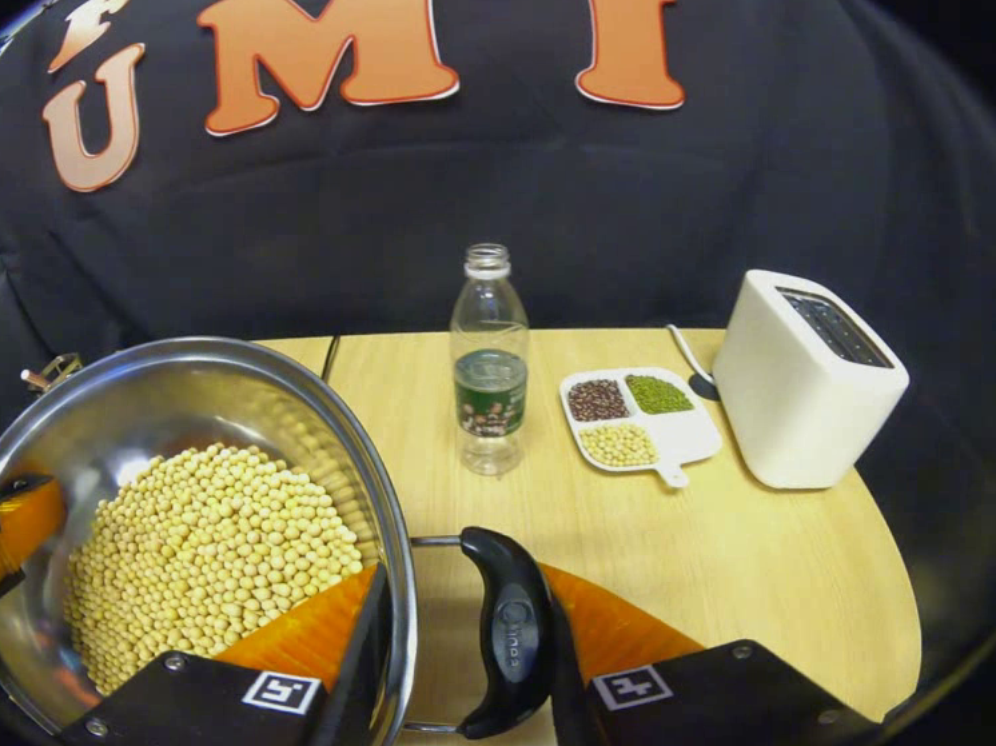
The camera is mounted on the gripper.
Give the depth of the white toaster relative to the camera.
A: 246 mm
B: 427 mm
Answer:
A
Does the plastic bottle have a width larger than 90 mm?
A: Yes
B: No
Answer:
B
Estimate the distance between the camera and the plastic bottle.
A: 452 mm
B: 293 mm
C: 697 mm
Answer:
B
